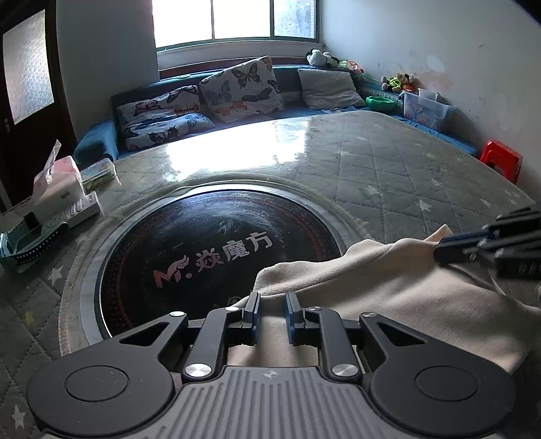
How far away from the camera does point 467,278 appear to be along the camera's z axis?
0.543ft

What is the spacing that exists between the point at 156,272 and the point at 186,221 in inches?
2.88

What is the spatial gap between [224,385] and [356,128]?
56.5cm

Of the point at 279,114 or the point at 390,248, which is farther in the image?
the point at 279,114

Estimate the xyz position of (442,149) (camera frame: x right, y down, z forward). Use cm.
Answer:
(38.2, -20.0, 44.6)

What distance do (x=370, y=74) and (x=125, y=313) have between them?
2.956m

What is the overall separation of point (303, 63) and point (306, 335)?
2.853 metres

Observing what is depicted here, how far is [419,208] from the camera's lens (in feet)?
0.892

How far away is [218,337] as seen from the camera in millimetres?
78

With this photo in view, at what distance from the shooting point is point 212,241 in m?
0.239

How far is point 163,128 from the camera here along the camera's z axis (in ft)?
4.500

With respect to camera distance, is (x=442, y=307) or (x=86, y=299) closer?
(x=442, y=307)

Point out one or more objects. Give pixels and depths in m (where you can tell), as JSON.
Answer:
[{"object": "round black plate", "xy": [216, 257], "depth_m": 0.225}, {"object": "grey quilted table cover", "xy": [389, 169], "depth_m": 0.350}, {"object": "red stool", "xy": [500, 159]}, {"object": "cream garment", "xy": [389, 290], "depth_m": 0.168}]

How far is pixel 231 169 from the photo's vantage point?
0.346 m

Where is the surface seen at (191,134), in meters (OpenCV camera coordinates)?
(-0.517, -0.659, 1.453)

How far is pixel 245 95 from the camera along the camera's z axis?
5.554 feet

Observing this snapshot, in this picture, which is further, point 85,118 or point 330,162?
point 85,118

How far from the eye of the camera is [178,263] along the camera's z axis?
21.8 cm
